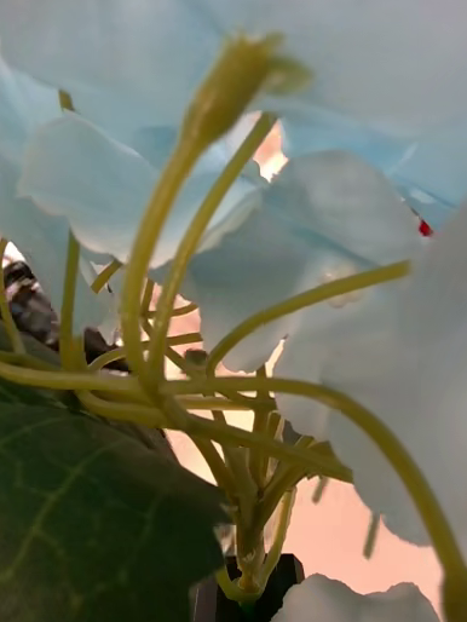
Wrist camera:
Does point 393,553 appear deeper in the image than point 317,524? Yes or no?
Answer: no
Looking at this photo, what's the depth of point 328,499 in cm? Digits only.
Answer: 47.4
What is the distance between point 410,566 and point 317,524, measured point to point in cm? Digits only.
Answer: 10.5
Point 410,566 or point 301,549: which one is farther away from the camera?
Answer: point 301,549
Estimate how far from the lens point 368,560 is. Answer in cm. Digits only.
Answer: 41.4
